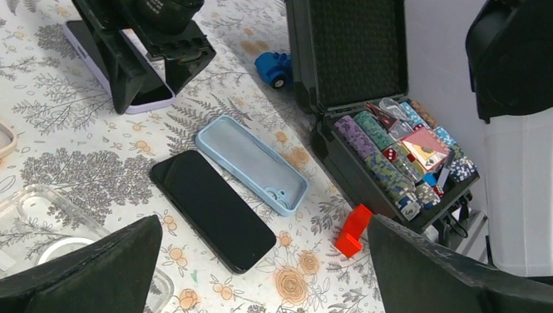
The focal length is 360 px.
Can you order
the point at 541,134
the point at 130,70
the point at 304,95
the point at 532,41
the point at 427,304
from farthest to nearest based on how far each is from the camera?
the point at 304,95 → the point at 130,70 → the point at 541,134 → the point at 532,41 → the point at 427,304

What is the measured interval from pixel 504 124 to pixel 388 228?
0.768 feet

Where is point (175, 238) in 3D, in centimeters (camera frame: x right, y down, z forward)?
(-9.9, 8.0, 34.0)

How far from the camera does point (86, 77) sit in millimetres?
412

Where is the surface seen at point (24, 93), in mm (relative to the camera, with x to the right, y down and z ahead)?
(-254, -63, 354)

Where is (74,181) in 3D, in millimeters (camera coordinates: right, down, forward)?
(-188, 24, 324)

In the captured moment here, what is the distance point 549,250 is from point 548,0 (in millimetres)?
243

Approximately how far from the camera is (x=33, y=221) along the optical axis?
0.931 feet

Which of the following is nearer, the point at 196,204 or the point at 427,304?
the point at 427,304

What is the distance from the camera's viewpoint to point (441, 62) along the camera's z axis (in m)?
0.722

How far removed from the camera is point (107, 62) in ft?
1.203

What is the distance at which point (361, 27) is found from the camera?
24.74 inches

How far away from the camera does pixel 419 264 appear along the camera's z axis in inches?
3.81

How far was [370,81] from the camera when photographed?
0.658m

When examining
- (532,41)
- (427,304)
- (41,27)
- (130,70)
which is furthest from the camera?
(41,27)

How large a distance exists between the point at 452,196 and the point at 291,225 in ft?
0.987

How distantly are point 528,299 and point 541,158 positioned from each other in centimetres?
30.9

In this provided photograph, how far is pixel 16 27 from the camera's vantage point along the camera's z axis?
403mm

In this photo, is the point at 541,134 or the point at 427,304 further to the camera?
the point at 541,134

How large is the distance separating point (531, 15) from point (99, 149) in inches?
14.85

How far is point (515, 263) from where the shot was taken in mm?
365

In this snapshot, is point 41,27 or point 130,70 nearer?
point 130,70

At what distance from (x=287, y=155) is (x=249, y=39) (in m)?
0.275
